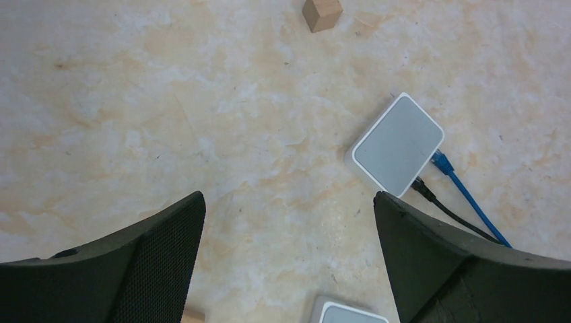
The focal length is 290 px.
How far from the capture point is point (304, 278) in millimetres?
279

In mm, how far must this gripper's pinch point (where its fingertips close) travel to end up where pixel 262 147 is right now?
151

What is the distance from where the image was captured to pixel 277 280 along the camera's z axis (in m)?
0.27

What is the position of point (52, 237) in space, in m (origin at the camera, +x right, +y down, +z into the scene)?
(-0.198, 0.063, 0.239)

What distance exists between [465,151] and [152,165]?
0.35 meters

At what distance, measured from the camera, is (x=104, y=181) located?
25.6cm

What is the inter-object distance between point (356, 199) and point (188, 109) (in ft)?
0.64

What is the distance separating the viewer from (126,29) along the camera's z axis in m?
0.28

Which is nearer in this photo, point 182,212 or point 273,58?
point 182,212

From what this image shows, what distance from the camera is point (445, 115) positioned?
35.2 centimetres

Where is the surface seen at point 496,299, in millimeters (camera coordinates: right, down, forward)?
(45, 30, 62)

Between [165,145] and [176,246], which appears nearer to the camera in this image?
[176,246]

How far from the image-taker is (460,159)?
34.5 cm

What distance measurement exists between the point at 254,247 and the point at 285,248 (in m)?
0.03

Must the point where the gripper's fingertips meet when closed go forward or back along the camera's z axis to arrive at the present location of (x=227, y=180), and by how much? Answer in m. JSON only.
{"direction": "forward", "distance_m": 0.131}

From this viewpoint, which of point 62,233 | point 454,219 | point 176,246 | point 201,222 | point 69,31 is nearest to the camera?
point 176,246

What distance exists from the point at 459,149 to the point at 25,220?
17.33 inches

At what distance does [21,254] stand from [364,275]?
30.1 cm

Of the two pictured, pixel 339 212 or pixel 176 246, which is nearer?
pixel 176 246

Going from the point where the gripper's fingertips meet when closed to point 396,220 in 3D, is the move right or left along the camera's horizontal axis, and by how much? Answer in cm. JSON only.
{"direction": "right", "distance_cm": 4.4}

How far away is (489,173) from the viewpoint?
1.148ft

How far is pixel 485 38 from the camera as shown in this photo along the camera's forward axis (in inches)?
15.39

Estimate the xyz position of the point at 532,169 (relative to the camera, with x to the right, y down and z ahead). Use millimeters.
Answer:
(309, 11, 366)

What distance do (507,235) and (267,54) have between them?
0.35m

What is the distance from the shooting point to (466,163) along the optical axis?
34.5 cm

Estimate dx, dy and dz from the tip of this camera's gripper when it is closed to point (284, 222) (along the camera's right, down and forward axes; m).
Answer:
(-0.006, 0.040, 0.135)

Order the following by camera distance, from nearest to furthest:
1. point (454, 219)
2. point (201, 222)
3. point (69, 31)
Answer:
point (201, 222) → point (69, 31) → point (454, 219)
